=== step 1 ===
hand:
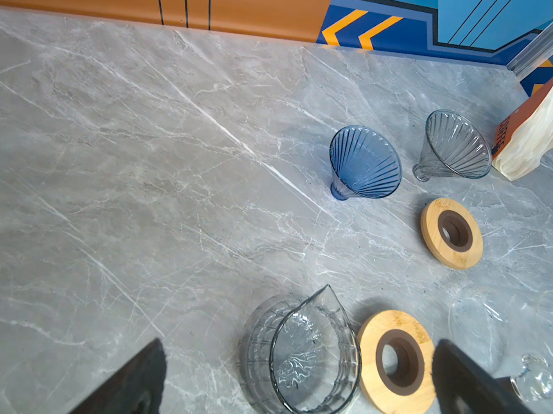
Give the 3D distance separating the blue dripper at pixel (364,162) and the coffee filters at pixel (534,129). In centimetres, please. Roughly 34.0 cm
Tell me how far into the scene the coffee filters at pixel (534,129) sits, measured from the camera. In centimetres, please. Roughly 43.4 cm
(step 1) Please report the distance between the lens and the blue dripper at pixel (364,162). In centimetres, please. Roughly 36.6 cm
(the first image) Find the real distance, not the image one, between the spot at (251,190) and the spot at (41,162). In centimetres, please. Roughly 22.6 cm
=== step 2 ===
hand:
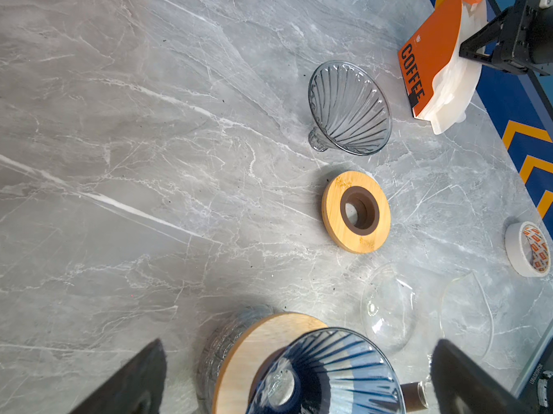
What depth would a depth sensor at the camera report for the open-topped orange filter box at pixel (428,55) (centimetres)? Roughly 41.2 cm
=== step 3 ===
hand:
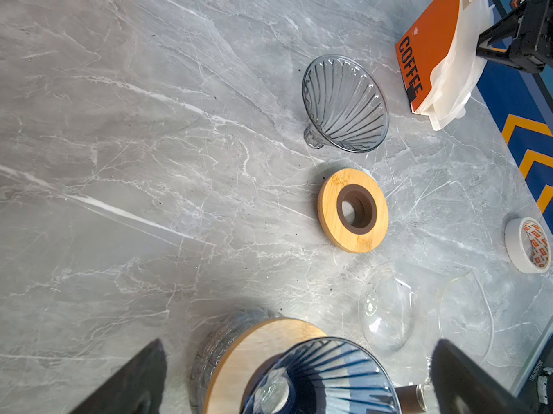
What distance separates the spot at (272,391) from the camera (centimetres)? Roughly 20.0 cm
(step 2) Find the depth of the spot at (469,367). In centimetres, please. Roughly 7.5 cm
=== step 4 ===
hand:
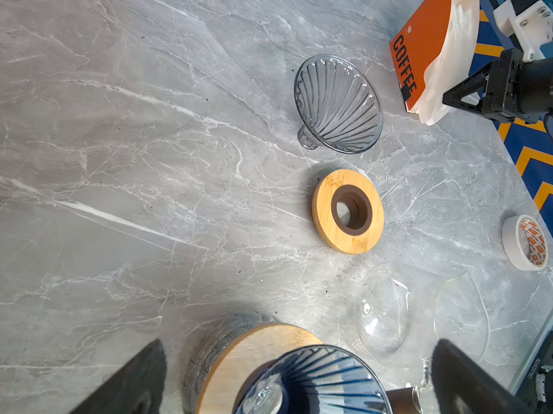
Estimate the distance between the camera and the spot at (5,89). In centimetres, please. Roughly 26.5 cm
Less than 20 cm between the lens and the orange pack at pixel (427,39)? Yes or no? No
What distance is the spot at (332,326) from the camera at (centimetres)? Roughly 32.0 cm
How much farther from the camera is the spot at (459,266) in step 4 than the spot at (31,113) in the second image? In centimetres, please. 13.8 cm
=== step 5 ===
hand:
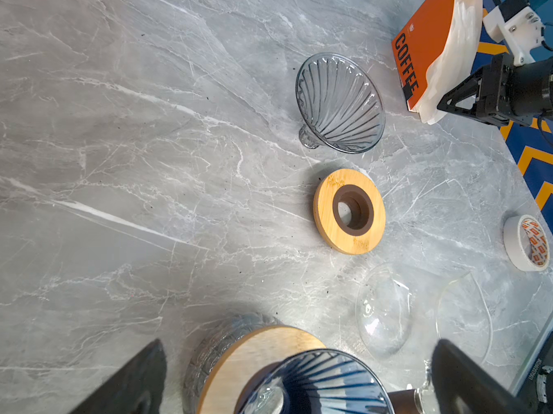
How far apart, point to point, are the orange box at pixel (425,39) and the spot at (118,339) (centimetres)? Roughly 51.3 cm
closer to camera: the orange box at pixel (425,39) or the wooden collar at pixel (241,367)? The wooden collar
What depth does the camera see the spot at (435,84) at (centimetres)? Roughly 39.3 cm
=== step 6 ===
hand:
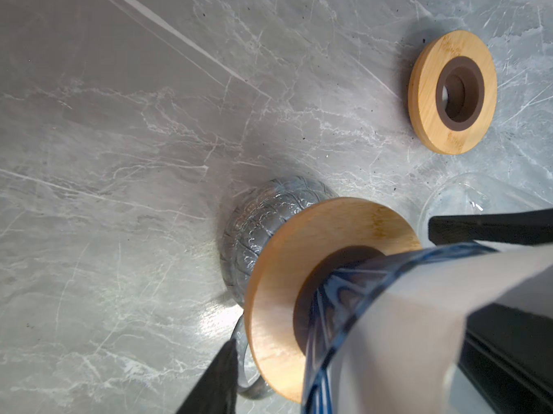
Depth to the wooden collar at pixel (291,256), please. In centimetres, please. Roughly 12.0 cm
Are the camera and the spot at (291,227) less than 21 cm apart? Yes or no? Yes
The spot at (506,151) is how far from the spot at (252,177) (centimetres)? Roughly 30.1 cm
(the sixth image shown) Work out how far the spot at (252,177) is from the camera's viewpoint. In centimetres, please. Roughly 21.9 cm
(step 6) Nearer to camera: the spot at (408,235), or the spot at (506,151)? The spot at (408,235)
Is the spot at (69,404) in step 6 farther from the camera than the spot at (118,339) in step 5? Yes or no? No
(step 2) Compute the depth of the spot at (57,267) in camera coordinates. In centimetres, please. Roughly 25.4 cm
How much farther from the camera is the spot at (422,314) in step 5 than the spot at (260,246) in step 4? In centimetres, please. 5.2 cm
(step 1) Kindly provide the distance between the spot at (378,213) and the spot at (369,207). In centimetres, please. Roughly 1.7 cm
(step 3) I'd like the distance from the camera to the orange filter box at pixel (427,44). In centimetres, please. Roughly 39.9 cm
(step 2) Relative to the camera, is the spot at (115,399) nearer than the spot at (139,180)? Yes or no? Yes
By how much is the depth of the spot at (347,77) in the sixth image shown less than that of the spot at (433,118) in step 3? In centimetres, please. 21.8 cm
